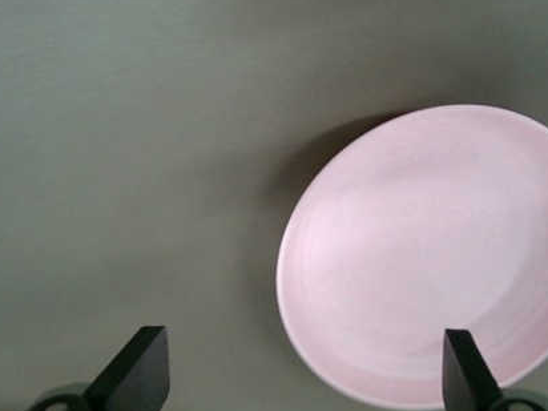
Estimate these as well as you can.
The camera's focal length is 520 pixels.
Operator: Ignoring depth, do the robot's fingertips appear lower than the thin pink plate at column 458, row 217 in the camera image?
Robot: Yes.
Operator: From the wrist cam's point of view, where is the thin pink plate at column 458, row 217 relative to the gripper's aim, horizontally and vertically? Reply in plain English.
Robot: The lateral and vertical move bringing the gripper in line with the thin pink plate at column 458, row 217 is 0.085 meters to the right and 0.019 meters up.
